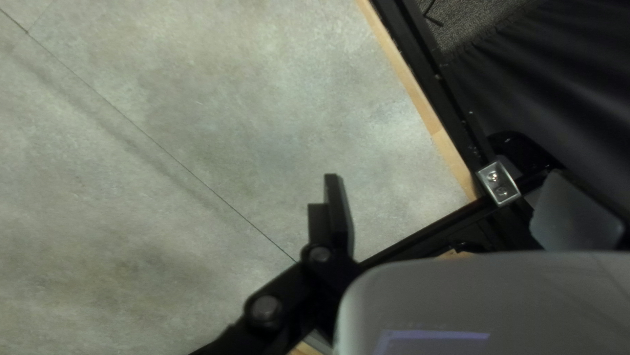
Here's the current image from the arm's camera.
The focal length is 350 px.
Prompt: Compute the depth of the metal bracket at [497, 181] in camera coordinates.
Response: 28.2cm

Prompt: Give me the longest visible dimension of the metal bracket at [497, 181].
Response: 3.4cm

